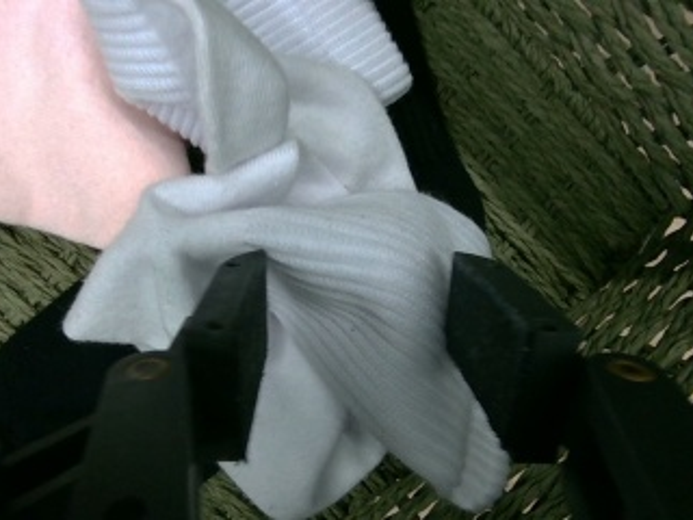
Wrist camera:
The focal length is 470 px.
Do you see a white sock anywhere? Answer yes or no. Yes
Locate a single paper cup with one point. Can't see any single paper cup
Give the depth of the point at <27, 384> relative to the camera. 15.0 cm
